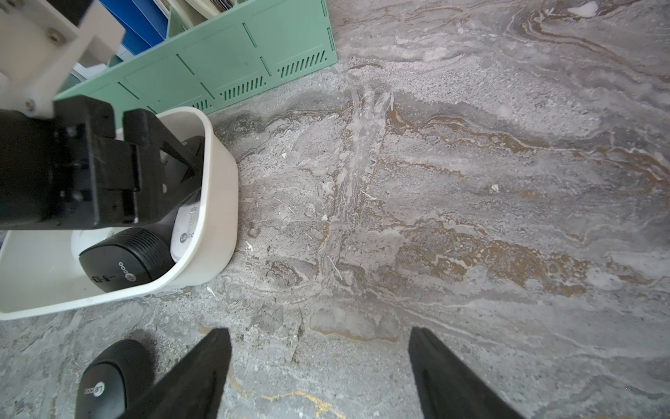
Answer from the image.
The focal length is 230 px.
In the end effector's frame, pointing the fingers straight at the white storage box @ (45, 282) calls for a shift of 0.29 m to the left and 0.09 m down.
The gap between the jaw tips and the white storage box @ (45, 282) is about 0.33 m.
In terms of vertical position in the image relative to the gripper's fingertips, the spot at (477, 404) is further down.
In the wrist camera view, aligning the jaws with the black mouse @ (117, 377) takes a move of 0.17 m to the left and 0.12 m down.
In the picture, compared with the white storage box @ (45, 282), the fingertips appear lower.
